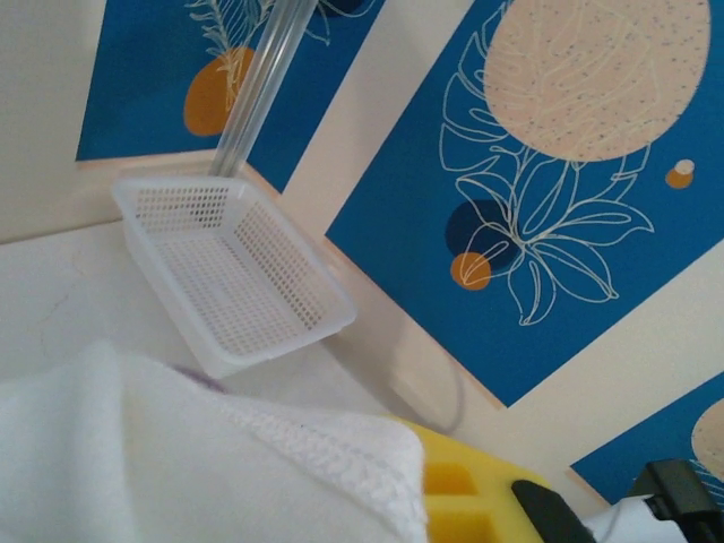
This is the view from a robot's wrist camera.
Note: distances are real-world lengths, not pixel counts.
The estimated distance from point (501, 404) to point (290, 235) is forty-four centimetres.
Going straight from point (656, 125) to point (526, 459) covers fifty-one centimetres.
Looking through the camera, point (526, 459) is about seventy centimetres away.
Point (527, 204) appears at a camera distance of sixty centimetres.
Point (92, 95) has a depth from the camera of fifty-four centimetres.
